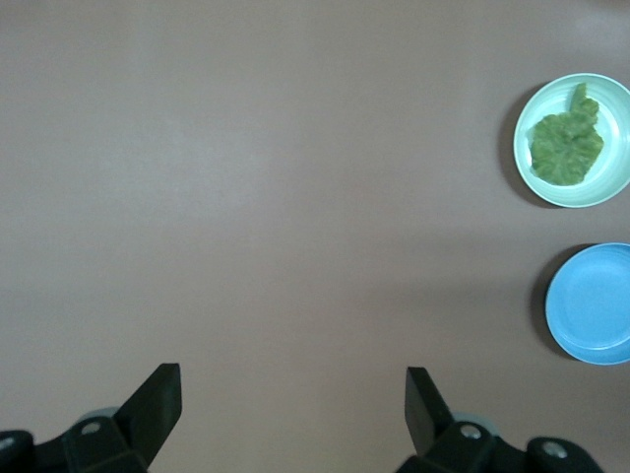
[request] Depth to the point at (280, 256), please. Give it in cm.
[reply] 61.8 cm
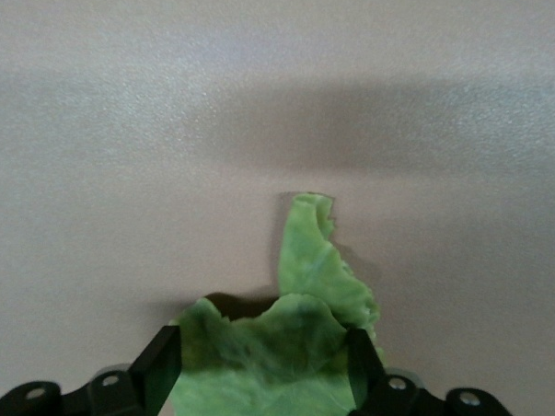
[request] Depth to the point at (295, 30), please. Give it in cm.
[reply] 12.7 cm
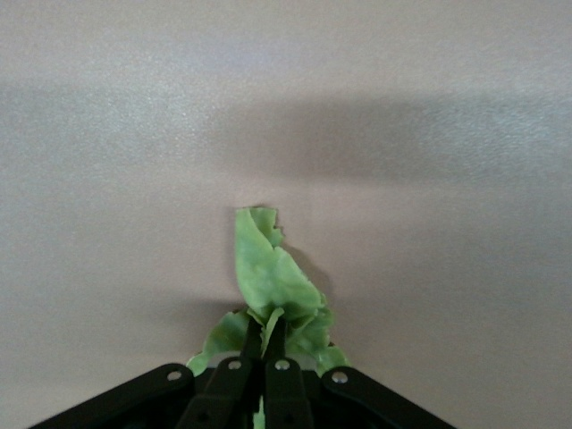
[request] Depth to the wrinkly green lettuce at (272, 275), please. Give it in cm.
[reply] 14.5 cm
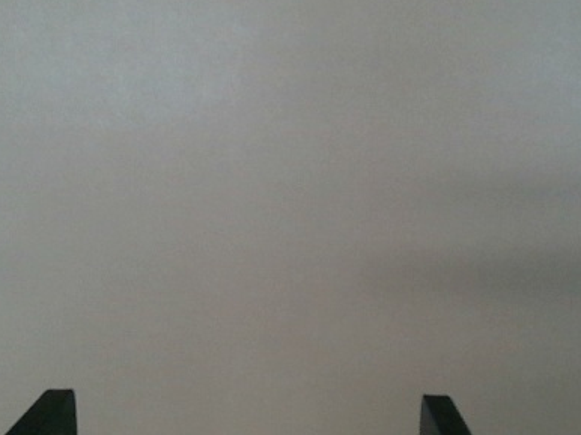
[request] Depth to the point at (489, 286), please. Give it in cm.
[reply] 64.2 cm
